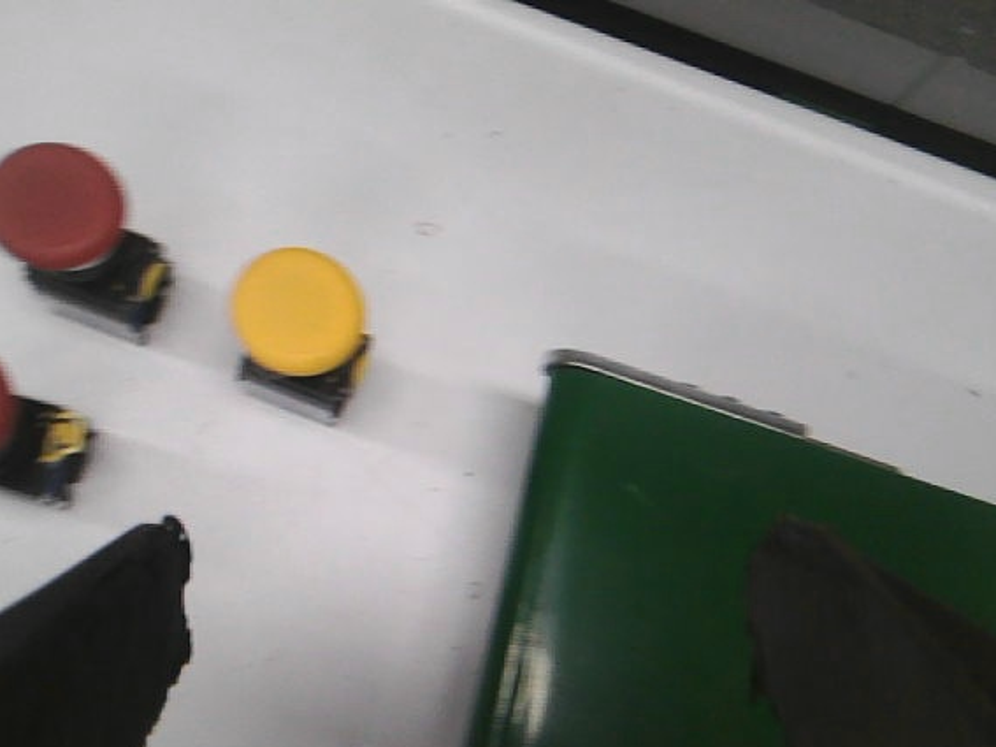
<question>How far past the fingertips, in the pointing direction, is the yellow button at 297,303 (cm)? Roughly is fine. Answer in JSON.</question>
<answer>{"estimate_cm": 14}</answer>
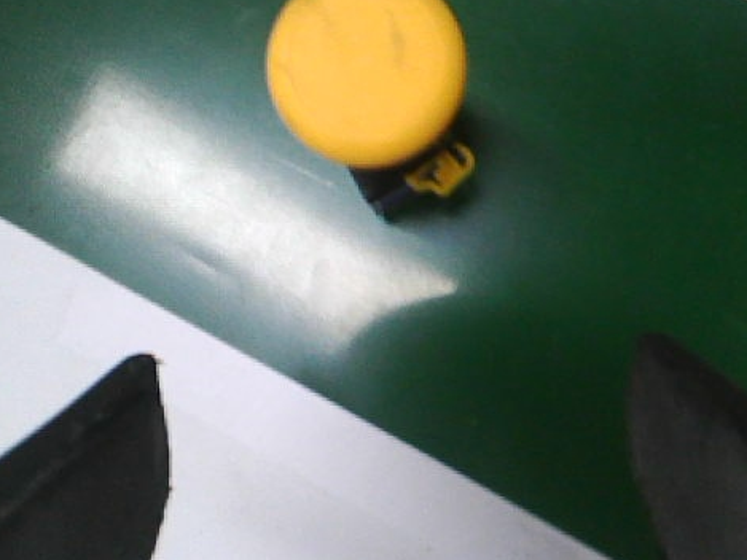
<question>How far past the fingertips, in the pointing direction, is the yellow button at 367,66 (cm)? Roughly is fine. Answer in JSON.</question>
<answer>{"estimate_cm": 4}</answer>
